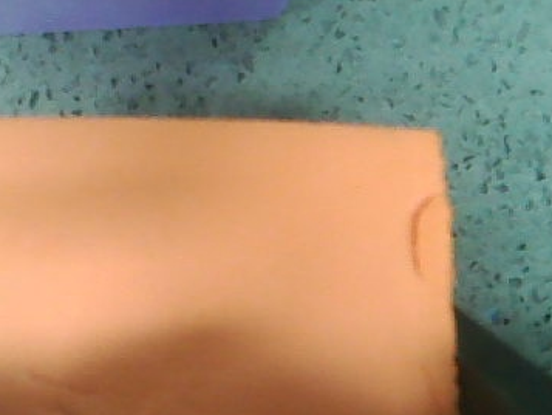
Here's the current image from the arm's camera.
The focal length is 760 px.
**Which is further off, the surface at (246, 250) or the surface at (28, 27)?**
The surface at (28, 27).

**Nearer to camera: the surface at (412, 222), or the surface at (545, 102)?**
The surface at (412, 222).

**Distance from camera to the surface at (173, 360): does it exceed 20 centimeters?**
No.

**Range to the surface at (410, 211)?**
9.7 centimeters.

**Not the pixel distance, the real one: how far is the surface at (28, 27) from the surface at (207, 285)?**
8.7 centimeters.

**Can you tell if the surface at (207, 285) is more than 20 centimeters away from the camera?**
No.

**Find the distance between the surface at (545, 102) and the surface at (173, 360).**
12.0 centimeters.

